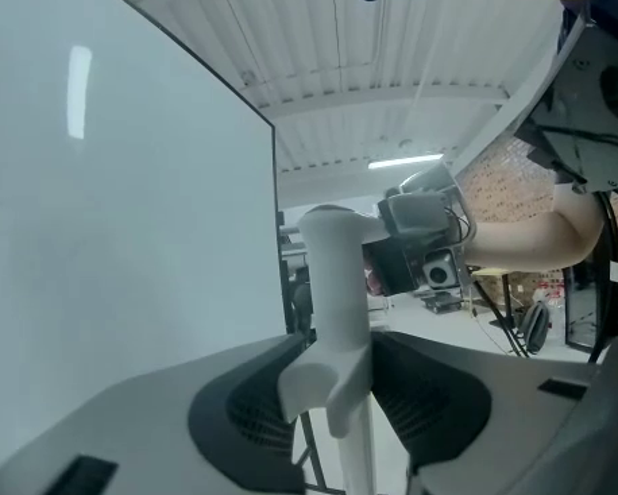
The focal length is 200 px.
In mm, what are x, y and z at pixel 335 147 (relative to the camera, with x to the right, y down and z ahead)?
(390, -1572, 2948)

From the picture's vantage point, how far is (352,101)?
1803mm

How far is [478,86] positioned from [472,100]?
0.25 m

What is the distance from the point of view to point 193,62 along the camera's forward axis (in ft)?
1.35

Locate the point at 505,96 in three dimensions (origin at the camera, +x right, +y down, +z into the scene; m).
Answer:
(2.398, -1.843, 1.411)

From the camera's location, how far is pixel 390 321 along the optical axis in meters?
3.32

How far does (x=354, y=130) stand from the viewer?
98.64 inches

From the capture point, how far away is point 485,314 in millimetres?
2403

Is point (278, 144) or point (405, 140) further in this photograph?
point (278, 144)

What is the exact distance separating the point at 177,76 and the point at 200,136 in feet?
0.59

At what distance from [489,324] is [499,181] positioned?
6.584 feet

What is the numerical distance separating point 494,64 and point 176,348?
3.19m

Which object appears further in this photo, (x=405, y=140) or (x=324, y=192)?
(x=324, y=192)

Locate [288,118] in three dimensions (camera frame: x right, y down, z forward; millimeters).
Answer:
(-263, -1418, 1994)

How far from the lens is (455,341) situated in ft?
6.46

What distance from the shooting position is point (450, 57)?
1.21 meters

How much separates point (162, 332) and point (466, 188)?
13.694 ft

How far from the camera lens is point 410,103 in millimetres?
1760

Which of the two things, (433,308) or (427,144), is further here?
(433,308)

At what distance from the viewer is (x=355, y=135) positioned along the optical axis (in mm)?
2645

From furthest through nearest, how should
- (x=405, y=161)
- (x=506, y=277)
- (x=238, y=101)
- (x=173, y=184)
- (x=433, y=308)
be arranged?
1. (x=433, y=308)
2. (x=405, y=161)
3. (x=506, y=277)
4. (x=238, y=101)
5. (x=173, y=184)

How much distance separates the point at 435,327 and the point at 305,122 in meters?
3.43

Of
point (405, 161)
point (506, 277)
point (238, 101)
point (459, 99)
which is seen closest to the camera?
point (238, 101)
